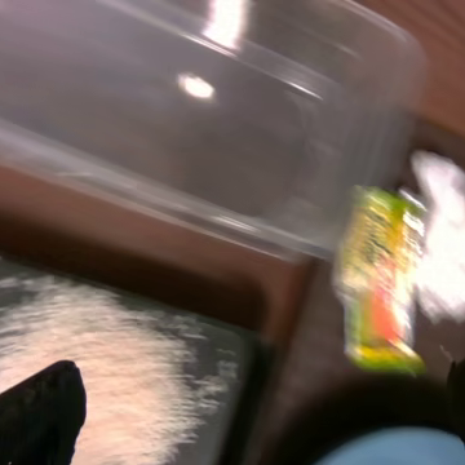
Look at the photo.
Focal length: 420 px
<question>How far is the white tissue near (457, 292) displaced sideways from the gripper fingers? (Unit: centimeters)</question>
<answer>14.7 centimeters to the right.</answer>
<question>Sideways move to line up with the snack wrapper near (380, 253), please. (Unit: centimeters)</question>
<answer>8.8 centimeters to the right.</answer>
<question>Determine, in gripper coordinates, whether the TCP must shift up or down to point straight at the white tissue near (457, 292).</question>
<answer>Down.</answer>
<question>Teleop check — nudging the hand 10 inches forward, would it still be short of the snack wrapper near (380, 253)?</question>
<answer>No.</answer>
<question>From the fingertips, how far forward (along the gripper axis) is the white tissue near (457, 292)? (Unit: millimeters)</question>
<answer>194 millimeters.</answer>
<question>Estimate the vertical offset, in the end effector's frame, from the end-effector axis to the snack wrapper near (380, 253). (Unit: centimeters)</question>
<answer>8.1 centimeters down.</answer>
